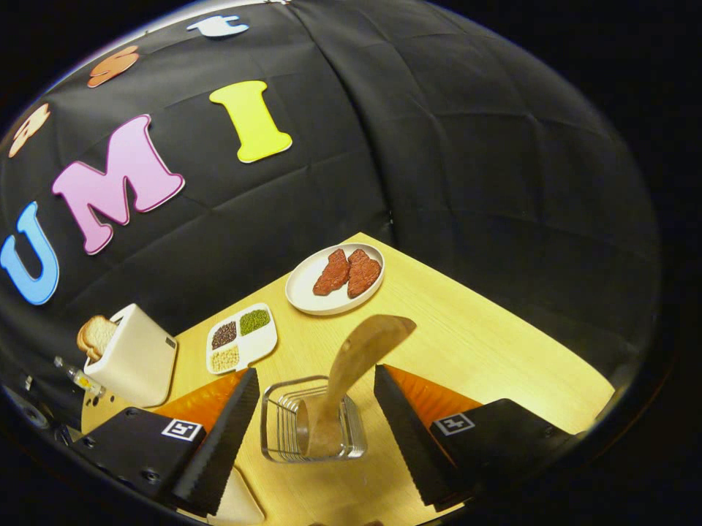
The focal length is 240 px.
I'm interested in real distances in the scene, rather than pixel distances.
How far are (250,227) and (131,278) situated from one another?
1.289ft

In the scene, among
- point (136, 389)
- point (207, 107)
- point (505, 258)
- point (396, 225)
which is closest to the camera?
point (136, 389)

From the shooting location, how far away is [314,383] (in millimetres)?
284

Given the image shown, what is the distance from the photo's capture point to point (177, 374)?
0.35 m

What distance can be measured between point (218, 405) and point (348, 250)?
18.59 inches

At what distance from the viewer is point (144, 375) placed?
260mm

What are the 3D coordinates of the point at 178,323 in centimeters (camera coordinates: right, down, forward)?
(-51.2, 20.9, 54.9)

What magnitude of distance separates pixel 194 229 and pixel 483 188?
0.84m

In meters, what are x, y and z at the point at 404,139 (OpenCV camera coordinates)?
(0.196, -0.460, 0.666)

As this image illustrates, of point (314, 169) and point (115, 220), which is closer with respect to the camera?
point (115, 220)

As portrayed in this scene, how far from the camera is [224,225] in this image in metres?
0.56

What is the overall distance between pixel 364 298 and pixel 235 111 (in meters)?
0.64

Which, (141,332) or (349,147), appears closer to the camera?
(141,332)

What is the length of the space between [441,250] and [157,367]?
957mm

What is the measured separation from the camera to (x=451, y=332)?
30.2 cm

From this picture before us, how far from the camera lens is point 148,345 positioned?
0.32 metres

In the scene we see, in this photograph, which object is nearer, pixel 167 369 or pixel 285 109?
pixel 167 369

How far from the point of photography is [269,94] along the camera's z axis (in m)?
0.49

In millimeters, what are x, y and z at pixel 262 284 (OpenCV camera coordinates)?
(-270, 75, 681)

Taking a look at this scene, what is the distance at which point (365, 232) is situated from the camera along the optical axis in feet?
2.82

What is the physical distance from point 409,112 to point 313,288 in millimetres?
674

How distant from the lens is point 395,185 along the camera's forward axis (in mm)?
809

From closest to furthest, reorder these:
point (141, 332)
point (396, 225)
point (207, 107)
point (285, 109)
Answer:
point (141, 332) < point (207, 107) < point (285, 109) < point (396, 225)
